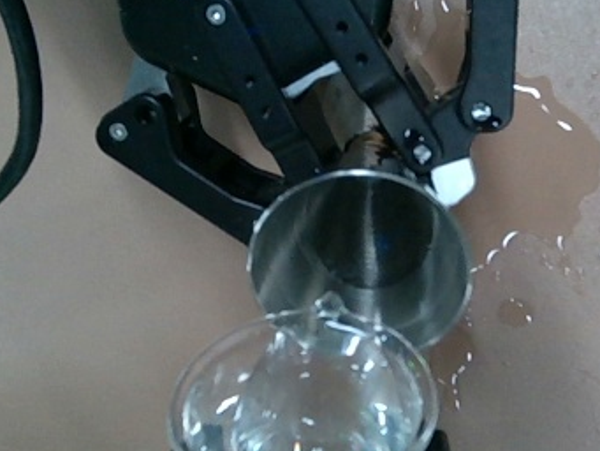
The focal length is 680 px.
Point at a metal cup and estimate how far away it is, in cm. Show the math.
Pixel: (365, 236)
Opposite edges: (256, 225), (468, 275)
Apparent size = √((468 - 256)² + (275 - 225)²) = 218 px
Physical size ≈ 5.2 cm
Distance = focal length · physical size / apparent size = 680 · 5.2 / 218 = 16.2 cm
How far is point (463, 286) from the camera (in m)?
0.165
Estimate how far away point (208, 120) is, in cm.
27.1
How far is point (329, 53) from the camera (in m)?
0.149
